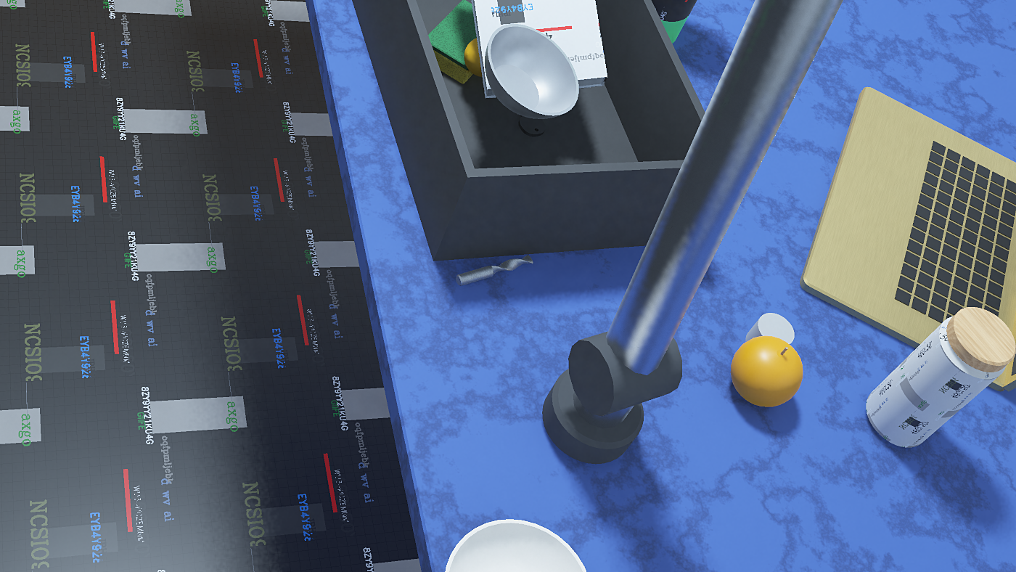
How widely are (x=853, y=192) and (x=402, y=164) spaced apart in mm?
493

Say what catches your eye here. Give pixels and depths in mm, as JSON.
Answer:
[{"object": "bowl", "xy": [530, 72], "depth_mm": 1190}]

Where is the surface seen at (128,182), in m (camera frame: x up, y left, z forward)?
(0.182, 0.666, 2.188)

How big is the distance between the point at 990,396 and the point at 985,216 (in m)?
0.24

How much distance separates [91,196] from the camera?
7.052 ft

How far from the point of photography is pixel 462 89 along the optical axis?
126.8cm

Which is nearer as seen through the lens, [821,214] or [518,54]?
[518,54]

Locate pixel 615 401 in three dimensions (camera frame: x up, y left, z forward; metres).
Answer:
(-0.090, -0.084, 0.973)

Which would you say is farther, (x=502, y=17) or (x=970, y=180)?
(x=970, y=180)

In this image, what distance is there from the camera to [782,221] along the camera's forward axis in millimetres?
1297

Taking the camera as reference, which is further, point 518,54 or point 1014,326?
point 1014,326

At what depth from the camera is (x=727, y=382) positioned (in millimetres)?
1151

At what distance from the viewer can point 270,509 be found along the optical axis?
6.281 ft

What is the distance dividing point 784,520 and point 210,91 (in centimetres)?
161.7

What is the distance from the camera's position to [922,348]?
1103mm

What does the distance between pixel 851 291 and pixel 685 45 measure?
355 mm

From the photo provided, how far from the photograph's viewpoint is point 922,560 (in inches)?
43.27

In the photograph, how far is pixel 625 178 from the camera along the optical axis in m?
1.11
